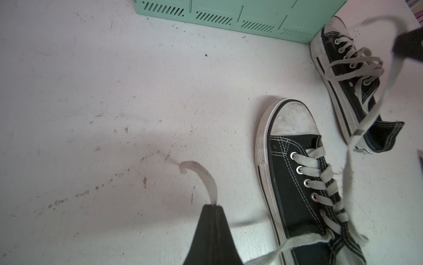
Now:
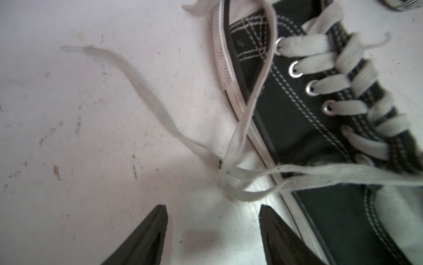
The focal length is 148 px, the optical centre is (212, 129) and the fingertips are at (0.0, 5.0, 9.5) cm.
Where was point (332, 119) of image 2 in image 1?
[315, 204]
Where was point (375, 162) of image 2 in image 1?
[335, 235]
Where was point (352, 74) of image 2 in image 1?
[327, 184]
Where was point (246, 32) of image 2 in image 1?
[278, 143]
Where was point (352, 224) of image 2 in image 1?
out of view
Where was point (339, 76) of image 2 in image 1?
[321, 182]
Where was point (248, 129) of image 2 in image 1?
[268, 194]
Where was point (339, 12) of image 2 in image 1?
[324, 152]
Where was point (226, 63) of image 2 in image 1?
[263, 152]
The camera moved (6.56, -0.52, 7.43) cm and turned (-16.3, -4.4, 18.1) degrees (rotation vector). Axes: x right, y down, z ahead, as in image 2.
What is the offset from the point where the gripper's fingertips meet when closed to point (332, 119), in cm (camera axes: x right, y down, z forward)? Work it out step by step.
Match in image 1: (315, 204)
Lens distortion: small
With the camera's turn undone = (315, 204) rotated by (16.3, 4.4, -18.1) degrees = (337, 124)
Disparity in x = 337 − 332 = 5 px, too small to triangulate
Depth by eye ≈ 9.4 cm
Right of the camera = (x − centre x) × depth / focal length = (332 − 212) × 9.4 / 148 = 7.6 cm
Down from the camera = (y − centre y) × depth / focal length = (119 − 129) × 9.4 / 148 = -0.6 cm
From the fingertips = (right, down, depth) − fingertips = (7.6, -0.6, 9.4) − (0.0, 5.0, 9.5) = (7.6, -5.6, -0.1) cm
Is that point where the fingertips would close? no
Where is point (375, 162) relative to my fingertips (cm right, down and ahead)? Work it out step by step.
Match in image 1: (335, 235)
Lens distortion: small, but non-square pixels can throw off triangulation
Depth by eye ≈ 7.8 cm
Right of the camera ≈ 8.7 cm
Down from the camera ≈ 1.6 cm
From the fingertips = (right, down, depth) − fingertips = (8.7, 1.6, 7.8) − (0.0, 5.0, 9.5) = (8.7, -3.4, -1.7) cm
Is that point where the fingertips would close? no
